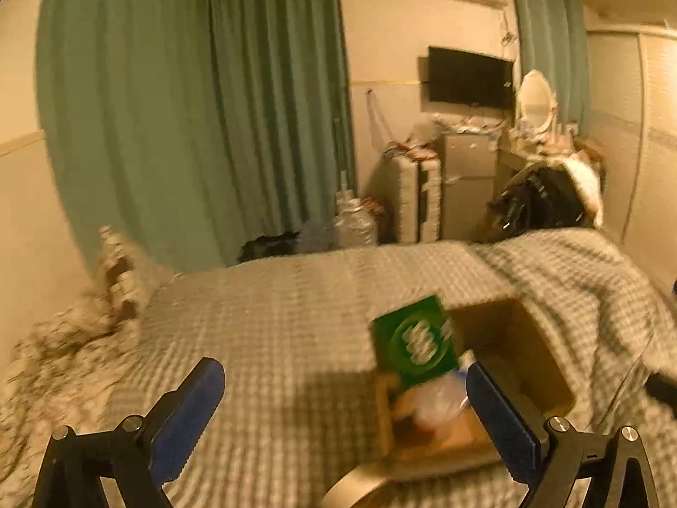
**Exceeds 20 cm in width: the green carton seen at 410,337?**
No.

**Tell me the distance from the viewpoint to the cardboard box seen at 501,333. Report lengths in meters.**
0.408 m.

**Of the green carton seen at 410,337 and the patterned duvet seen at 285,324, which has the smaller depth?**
The green carton.

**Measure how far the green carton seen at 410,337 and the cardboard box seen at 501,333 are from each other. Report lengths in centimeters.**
20.8 cm.

